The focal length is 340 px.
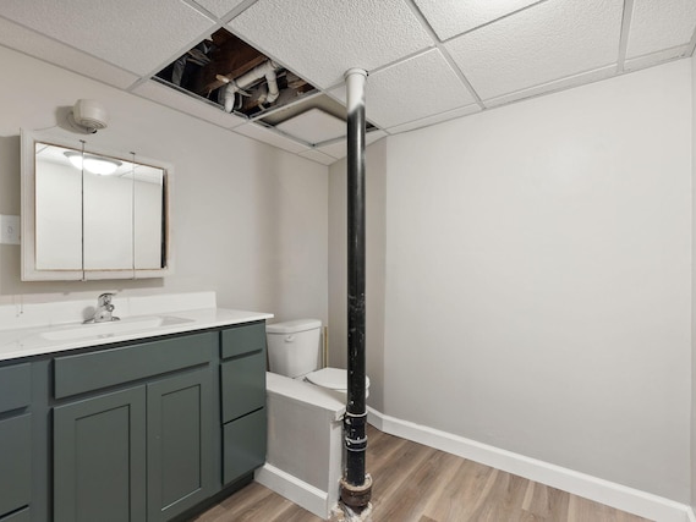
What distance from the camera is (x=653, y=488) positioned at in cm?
172

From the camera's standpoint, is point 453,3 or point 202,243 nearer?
point 453,3

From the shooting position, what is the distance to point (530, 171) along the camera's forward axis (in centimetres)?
205

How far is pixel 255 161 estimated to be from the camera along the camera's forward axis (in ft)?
8.34

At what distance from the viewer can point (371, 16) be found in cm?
136

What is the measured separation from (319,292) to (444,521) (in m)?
1.86

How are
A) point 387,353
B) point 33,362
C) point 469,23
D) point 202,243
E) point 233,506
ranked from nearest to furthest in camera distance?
point 33,362
point 469,23
point 233,506
point 202,243
point 387,353

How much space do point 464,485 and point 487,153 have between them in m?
1.97

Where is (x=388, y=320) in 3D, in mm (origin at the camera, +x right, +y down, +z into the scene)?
(299, 451, 2579)

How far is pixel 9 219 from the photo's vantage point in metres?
1.47

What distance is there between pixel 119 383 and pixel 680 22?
267cm

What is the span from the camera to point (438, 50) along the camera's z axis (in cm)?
158

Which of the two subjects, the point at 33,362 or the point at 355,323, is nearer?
the point at 33,362

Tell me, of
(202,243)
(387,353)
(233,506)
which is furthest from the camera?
(387,353)

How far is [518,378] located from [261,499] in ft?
5.26

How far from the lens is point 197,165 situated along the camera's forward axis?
2.18 metres

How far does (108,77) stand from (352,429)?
218 cm

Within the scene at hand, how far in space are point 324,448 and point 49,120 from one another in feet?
6.86

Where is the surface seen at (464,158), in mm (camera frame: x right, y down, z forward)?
(761, -677, 2274)

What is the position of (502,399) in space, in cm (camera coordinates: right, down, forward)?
(94, 85, 212)

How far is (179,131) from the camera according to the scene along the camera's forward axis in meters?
2.09

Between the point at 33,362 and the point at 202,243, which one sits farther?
the point at 202,243

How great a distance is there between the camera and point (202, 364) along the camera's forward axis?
5.30ft
